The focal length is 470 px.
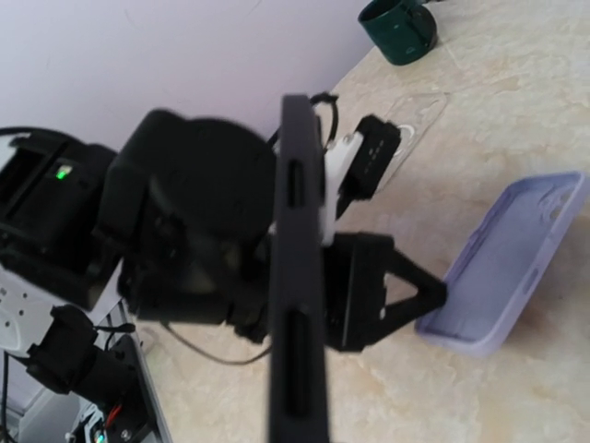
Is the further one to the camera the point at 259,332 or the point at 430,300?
the point at 430,300

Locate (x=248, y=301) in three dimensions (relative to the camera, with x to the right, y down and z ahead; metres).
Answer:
(-0.021, 0.041, 0.238)

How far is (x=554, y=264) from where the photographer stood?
30.6 cm

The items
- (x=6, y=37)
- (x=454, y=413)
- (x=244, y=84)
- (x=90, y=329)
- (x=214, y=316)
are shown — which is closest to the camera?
(x=214, y=316)

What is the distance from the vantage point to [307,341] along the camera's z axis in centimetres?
6.8

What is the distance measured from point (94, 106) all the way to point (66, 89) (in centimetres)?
4.7

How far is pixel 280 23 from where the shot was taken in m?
0.734

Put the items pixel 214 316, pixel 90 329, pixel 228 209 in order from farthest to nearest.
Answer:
pixel 90 329, pixel 214 316, pixel 228 209

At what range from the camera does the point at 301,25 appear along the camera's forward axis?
0.751 m

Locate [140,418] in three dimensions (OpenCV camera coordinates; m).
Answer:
(-0.163, 0.214, 0.478)

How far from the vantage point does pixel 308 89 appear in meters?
0.790

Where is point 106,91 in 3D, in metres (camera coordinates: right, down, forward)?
(-0.269, -0.190, 0.648)

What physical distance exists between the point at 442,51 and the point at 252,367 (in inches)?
18.75

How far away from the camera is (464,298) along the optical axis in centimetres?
30.6

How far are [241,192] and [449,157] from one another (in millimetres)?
332

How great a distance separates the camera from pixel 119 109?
0.664 metres

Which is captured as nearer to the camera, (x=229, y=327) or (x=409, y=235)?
(x=409, y=235)

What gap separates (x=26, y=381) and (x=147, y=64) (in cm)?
55.2

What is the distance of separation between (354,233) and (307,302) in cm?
18.9

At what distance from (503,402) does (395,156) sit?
30.9 cm

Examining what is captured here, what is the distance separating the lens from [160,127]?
18.2 centimetres

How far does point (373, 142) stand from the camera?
0.289 m

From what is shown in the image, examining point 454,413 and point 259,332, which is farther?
point 454,413
